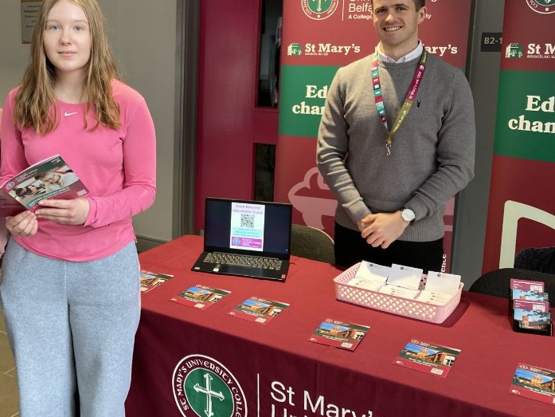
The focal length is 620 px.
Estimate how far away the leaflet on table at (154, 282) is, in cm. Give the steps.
Edge pixels: (140, 274), (172, 278)
Actual size ≈ 10.6 cm
Size in the image = √((172 − 140)² + (278 − 274)²) = 32 px
Distance = focal length × actual size ÷ size in the image = 620 × 10.6 ÷ 32 = 205.4 cm
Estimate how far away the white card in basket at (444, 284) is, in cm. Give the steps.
Edge pixels: (425, 281), (459, 285)
Actual size ≈ 10.1 cm
Size in the image = √((459 − 425)² + (285 − 281)²) = 34 px
Distance = focal length × actual size ÷ size in the image = 620 × 10.1 ÷ 34 = 184.2 cm
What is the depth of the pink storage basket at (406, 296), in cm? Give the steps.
Edge pixels: (333, 281), (460, 301)
Actual size ≈ 36.3 cm
Size in the image = √((460 − 333)² + (301 − 281)²) = 129 px
Distance = focal length × actual size ÷ size in the image = 620 × 36.3 ÷ 129 = 174.5 cm
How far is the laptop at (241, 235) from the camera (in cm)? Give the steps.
Edge pixels: (203, 233), (291, 243)
Actual size ≈ 30.7 cm
Size in the image = √((291 − 203)² + (243 − 233)²) = 89 px
Distance = focal length × actual size ÷ size in the image = 620 × 30.7 ÷ 89 = 213.9 cm
